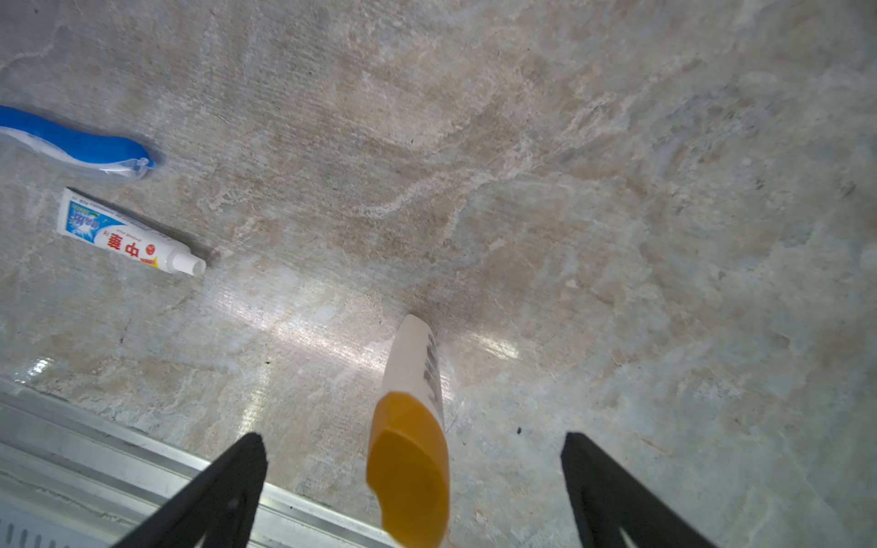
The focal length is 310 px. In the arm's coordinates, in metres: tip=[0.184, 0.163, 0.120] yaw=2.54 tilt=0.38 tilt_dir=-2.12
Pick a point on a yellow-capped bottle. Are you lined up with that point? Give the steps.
Yellow-capped bottle: pixel (406, 469)
Where the gripper would land: (421, 449)
Error right in the image ≈ -0.004 m
Error up in the image ≈ -0.004 m
Image right, in the arm's axes = (cos(yaw), sin(yaw)) = (cos(2.54), sin(2.54)) = (-0.824, 0.566)
Image up, in the arm's axes = (-sin(yaw), cos(yaw)) = (-0.566, -0.824)
Move = error right × image right + error up × image up = -0.004 × (-0.824, 0.566) + (-0.004) × (-0.566, -0.824) = (0.006, 0.001) m
Goal = tip + move = (0.184, 0.163) + (0.006, 0.001) = (0.190, 0.164) m
Distance to move = √(0.006² + 0.001²) = 0.006 m
Lined up (within 0.02 m)? 0.006 < 0.02, so yes
